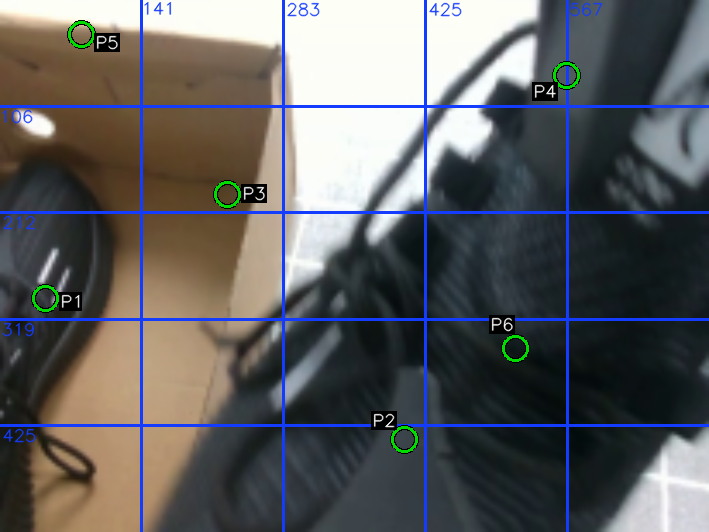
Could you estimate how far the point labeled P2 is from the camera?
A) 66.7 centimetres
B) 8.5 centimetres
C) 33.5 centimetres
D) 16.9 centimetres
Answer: B)
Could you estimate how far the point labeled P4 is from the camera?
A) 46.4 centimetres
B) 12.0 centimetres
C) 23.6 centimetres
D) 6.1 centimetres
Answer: B)
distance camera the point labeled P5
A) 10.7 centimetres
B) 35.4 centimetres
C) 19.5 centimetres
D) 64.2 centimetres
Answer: B)
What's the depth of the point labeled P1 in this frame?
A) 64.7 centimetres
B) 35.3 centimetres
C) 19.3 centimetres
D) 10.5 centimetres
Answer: B)
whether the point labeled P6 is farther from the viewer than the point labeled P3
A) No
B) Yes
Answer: A)
